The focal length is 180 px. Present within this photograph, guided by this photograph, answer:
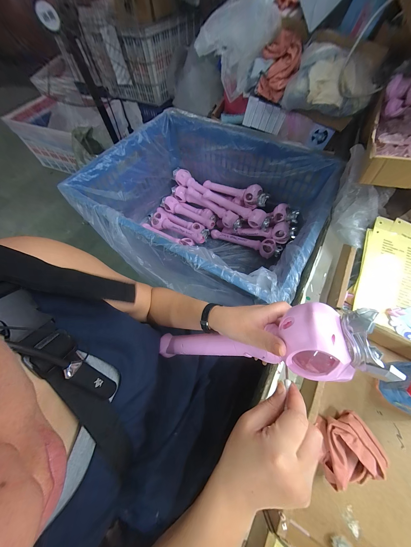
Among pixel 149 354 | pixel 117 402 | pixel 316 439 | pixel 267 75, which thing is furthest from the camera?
pixel 267 75

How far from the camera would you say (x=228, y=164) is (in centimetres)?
86.4

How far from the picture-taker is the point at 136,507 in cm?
32.4

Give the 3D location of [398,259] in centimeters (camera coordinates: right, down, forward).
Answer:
(42.2, -3.1, 39.8)

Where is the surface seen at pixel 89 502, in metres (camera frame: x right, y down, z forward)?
(-0.115, 0.228, 0.180)

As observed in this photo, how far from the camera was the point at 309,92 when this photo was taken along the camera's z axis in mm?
539

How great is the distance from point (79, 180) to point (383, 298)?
94.8 centimetres

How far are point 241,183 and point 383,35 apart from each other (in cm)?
53.7

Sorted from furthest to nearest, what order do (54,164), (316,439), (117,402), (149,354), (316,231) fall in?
(54,164)
(316,231)
(149,354)
(117,402)
(316,439)

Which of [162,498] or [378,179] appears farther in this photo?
[378,179]

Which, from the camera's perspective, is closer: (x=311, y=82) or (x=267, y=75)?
(x=311, y=82)

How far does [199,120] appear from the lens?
77.7cm

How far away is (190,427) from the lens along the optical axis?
15.47 inches

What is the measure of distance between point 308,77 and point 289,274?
582 millimetres

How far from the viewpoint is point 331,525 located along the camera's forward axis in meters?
0.268

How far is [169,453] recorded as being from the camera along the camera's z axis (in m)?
0.351

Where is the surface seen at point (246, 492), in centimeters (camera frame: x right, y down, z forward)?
(3.8, 20.5, 17.0)

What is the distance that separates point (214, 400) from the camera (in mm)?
457

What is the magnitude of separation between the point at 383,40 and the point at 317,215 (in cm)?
46.7

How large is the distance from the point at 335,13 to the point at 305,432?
914 millimetres

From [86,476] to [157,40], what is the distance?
6.464 ft

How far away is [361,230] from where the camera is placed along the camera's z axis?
0.429m
